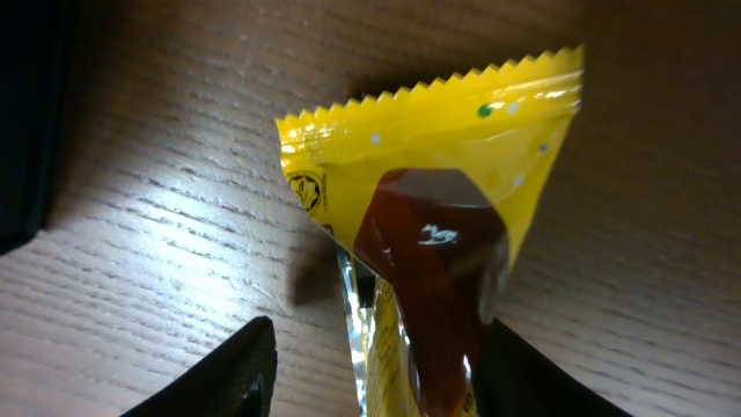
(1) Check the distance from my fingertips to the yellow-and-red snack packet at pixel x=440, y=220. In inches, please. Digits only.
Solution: 1.5
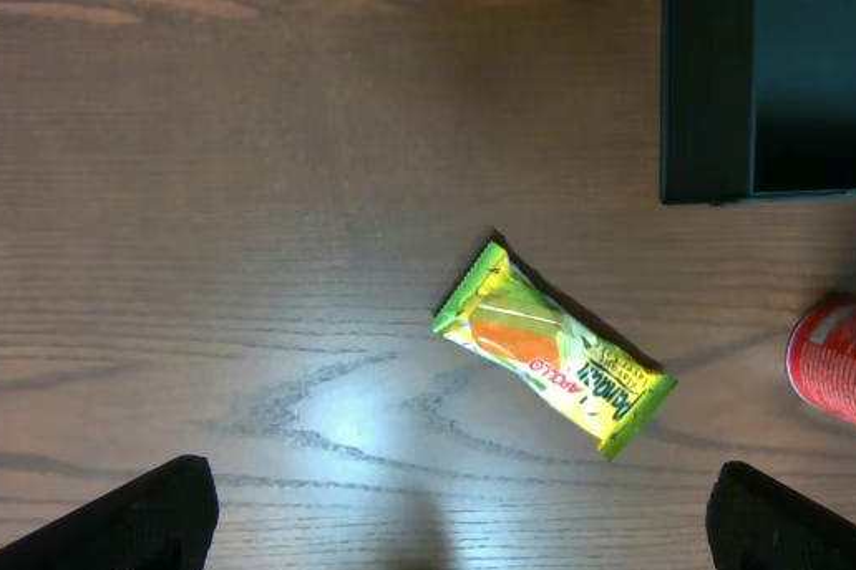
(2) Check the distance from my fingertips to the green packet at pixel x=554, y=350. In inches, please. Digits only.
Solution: 7.6
